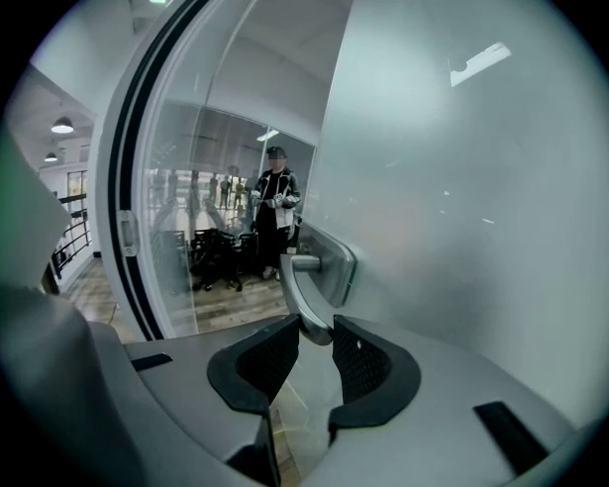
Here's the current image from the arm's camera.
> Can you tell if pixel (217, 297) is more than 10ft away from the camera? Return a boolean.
False
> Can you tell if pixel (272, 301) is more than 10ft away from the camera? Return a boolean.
False
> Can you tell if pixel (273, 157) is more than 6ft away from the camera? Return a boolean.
False
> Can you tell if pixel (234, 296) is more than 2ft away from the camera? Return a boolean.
True
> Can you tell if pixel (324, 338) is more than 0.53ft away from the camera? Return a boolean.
False
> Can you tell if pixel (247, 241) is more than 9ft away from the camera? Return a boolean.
False
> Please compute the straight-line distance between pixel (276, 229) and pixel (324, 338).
5.5ft
